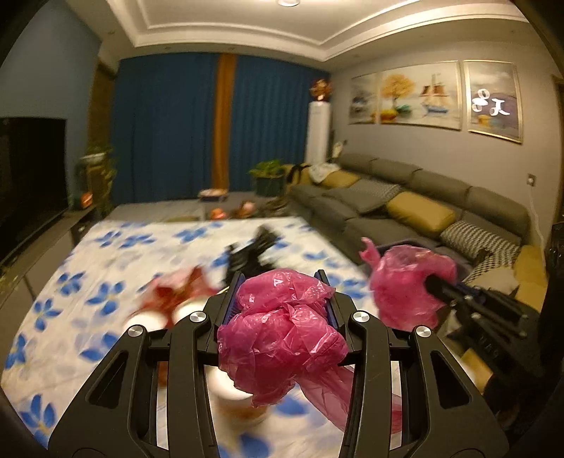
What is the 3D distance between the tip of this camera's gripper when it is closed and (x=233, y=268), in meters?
0.236

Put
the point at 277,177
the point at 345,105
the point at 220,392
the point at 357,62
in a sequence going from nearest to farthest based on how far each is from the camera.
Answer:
the point at 220,392
the point at 277,177
the point at 357,62
the point at 345,105

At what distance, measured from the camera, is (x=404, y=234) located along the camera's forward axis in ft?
4.715

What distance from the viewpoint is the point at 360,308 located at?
0.354 meters

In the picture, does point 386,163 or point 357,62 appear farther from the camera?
point 357,62

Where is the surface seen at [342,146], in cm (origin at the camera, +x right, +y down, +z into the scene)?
(100.8, -124.0, 316.5)

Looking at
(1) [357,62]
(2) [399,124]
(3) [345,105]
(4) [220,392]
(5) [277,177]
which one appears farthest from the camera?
(3) [345,105]

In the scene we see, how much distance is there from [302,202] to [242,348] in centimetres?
241.1

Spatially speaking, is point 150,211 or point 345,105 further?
point 345,105

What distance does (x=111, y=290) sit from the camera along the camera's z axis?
12.47 inches

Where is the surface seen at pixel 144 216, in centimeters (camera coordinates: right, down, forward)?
(-172.0, -9.4, 237.2)

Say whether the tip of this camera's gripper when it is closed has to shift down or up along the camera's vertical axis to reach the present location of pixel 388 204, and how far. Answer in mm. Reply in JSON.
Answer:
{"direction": "up", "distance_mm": 218}

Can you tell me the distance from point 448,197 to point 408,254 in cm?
188.5

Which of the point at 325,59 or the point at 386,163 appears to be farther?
the point at 325,59

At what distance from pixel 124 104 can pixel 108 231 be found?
3.024m

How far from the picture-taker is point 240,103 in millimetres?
2895

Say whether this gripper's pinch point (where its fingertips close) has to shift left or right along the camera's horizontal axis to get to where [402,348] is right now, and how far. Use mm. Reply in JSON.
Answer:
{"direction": "right", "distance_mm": 47}

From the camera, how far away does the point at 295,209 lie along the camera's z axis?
2.669 meters

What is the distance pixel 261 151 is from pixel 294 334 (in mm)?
3465

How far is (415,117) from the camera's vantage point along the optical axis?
5.948ft

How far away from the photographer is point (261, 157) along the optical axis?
334.2cm

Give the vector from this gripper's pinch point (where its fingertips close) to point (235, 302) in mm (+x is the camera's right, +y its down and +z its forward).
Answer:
(-20, 2, -36)

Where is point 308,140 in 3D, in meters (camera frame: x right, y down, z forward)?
(0.492, -1.367, 3.298)

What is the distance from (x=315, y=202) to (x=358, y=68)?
2.320 meters

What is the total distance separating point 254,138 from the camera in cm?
319.5

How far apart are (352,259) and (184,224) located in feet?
4.570

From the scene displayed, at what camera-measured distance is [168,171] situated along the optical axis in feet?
9.461
